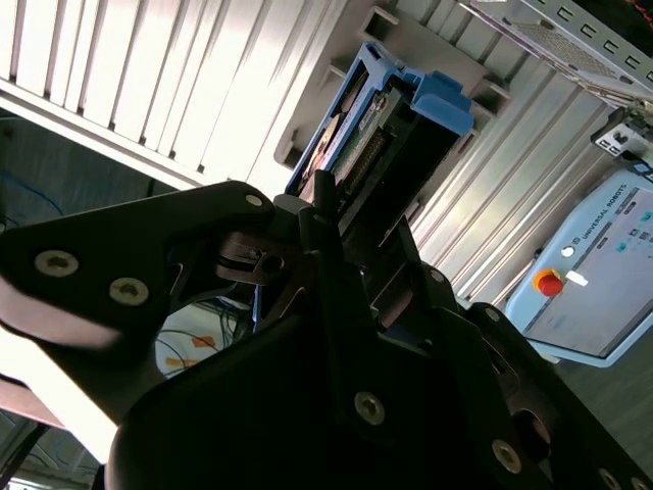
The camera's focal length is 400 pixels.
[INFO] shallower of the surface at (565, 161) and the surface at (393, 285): the surface at (393, 285)
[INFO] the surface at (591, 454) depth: 8.5 cm
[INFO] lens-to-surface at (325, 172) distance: 14.8 cm
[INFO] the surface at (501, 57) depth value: 45.0 cm
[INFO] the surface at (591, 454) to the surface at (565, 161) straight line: 51.3 cm
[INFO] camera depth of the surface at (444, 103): 11.8 cm
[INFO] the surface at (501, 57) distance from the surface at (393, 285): 42.8 cm
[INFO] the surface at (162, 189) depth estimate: 143.1 cm
